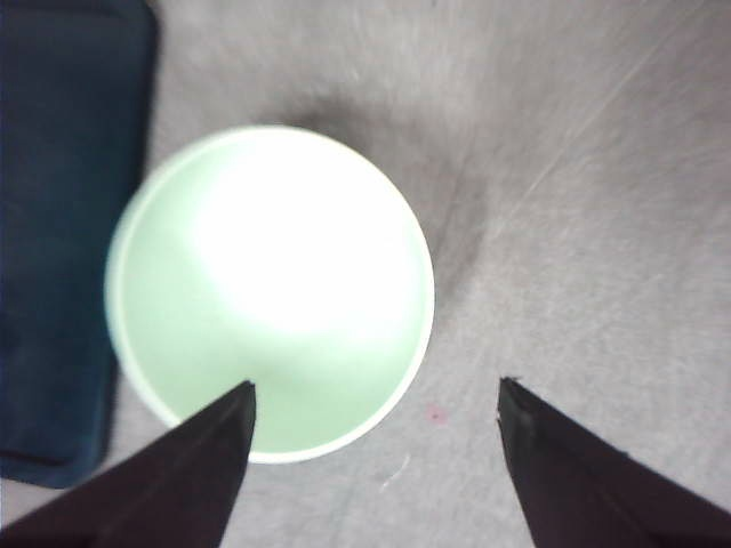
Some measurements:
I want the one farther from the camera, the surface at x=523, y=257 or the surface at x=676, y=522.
surface at x=523, y=257

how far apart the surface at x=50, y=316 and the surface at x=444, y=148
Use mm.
226

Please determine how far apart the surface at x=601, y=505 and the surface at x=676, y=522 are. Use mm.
11

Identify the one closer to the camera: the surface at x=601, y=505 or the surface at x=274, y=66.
surface at x=601, y=505

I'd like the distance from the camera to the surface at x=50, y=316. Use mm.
278

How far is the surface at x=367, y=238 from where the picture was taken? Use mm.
262

